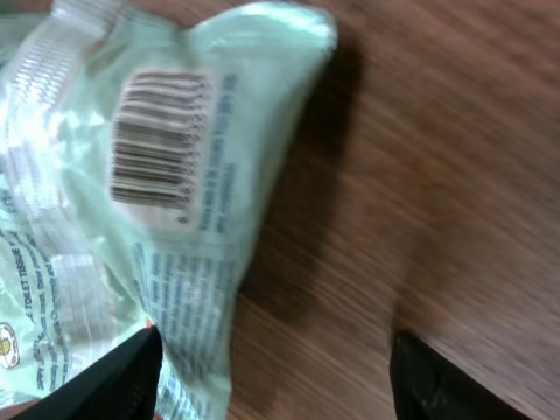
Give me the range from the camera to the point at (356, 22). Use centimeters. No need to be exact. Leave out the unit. 7
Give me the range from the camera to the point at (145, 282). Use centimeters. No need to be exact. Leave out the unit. 8
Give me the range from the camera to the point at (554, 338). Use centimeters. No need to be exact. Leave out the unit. 9
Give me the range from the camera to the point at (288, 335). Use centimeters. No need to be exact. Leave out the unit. 11
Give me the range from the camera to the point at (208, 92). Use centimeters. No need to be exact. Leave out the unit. 6
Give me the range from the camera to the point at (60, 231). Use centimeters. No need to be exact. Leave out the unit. 9
